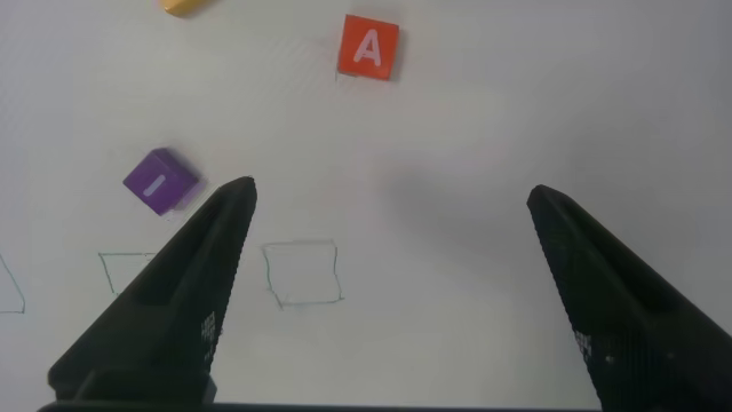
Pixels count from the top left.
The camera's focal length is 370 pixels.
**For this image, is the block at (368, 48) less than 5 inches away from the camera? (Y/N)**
N

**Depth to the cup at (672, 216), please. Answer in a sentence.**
I don't see any cup in this image.

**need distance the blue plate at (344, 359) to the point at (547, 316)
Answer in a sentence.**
I can't find the blue plate in this picture.

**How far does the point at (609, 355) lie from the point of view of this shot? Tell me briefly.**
Somewhere near 3.4 inches.

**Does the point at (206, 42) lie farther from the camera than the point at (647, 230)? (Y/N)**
N

